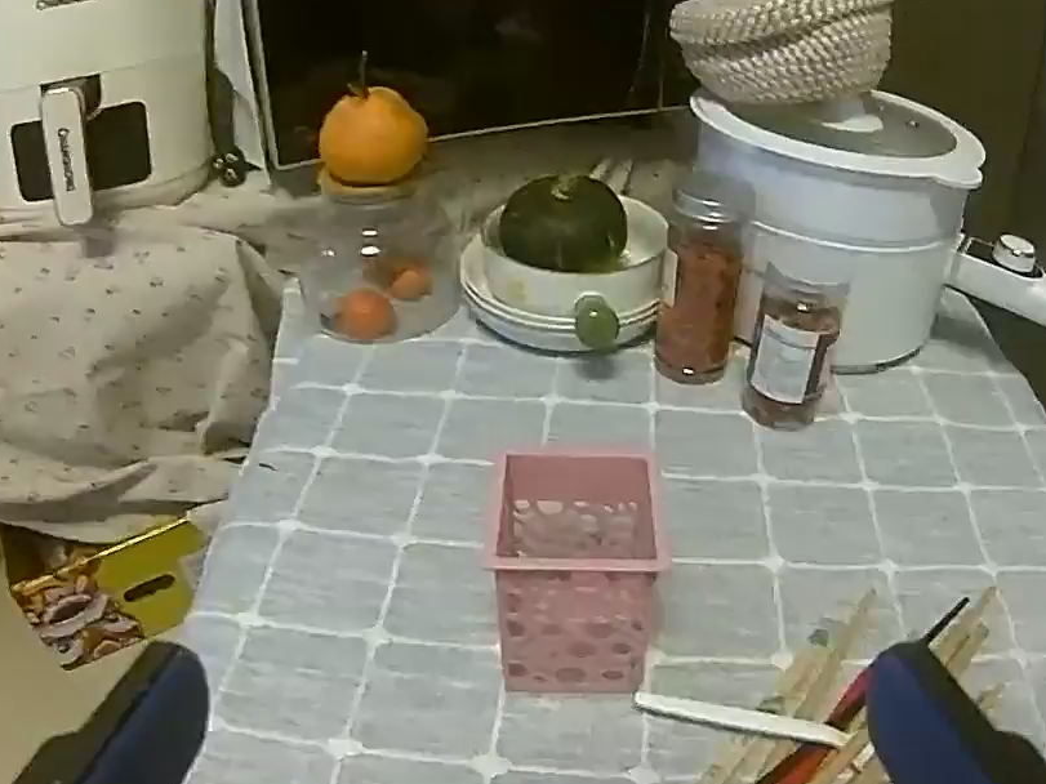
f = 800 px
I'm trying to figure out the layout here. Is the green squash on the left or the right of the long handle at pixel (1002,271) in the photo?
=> Left.
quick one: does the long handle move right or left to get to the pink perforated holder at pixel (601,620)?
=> Left.
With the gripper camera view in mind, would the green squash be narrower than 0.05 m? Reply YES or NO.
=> NO.
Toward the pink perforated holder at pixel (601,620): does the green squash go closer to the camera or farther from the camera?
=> Closer.
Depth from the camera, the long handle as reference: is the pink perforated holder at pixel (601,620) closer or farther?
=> Closer.
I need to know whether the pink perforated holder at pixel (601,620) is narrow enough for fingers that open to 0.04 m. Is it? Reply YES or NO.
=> NO.
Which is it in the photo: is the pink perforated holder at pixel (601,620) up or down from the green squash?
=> Down.
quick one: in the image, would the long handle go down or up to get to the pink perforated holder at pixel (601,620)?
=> Down.
